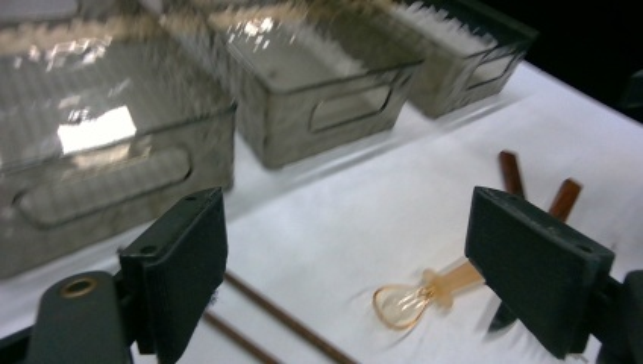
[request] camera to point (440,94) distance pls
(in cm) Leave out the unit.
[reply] 34
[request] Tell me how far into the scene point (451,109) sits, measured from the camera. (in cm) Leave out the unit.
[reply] 37
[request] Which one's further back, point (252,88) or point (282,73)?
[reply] point (282,73)
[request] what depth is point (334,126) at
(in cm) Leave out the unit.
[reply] 28
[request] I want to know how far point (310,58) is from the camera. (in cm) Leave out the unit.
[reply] 41
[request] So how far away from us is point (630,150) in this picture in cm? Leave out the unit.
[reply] 39
